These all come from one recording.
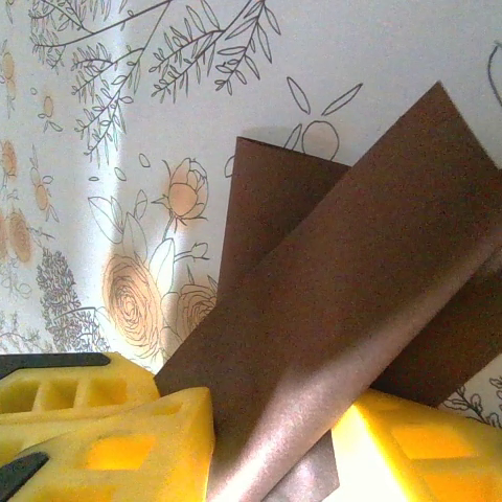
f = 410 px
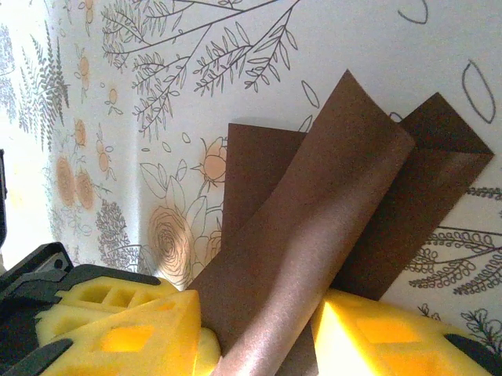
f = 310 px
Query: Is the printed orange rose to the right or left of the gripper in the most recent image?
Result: left
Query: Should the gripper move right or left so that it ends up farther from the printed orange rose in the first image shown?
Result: right
